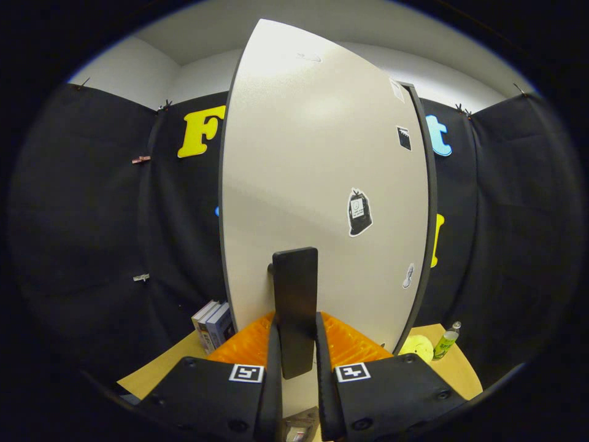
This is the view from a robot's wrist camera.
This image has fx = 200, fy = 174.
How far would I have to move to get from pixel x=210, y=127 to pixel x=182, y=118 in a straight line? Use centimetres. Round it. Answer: That's roughly 23 cm.
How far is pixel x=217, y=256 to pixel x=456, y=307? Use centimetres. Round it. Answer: roughly 130 cm
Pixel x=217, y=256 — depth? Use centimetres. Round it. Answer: It's roughly 83 cm from the lens.
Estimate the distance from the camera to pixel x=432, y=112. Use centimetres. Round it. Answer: The camera is 72 cm from pixel x=432, y=112.
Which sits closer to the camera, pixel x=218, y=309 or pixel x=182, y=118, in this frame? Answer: Closer: pixel x=218, y=309
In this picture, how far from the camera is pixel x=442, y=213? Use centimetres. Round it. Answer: Its depth is about 76 cm.
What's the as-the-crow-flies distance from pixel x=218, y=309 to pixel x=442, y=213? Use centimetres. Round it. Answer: approx 104 cm
